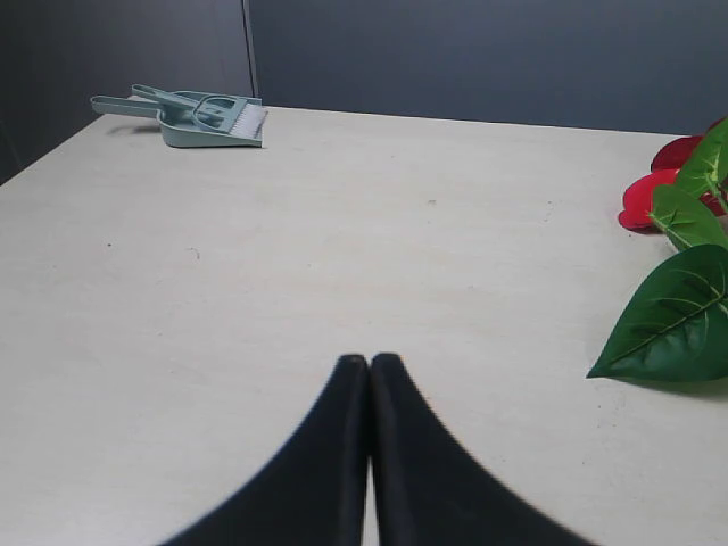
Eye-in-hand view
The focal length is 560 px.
To bring the tool in line with the green leaf at (x=668, y=336), nudge it right.
In the gripper's forward direction, the gap from the tips to the green leaf at (x=668, y=336) measures 19.2cm.
